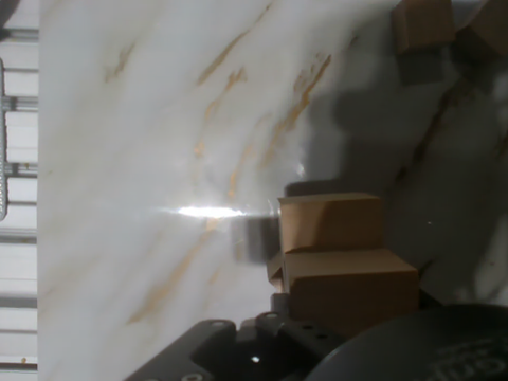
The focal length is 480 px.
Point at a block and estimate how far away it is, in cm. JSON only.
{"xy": [422, 19], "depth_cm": 29.6}
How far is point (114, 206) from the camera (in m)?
0.329
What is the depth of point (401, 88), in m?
0.328
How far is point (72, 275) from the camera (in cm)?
33.1
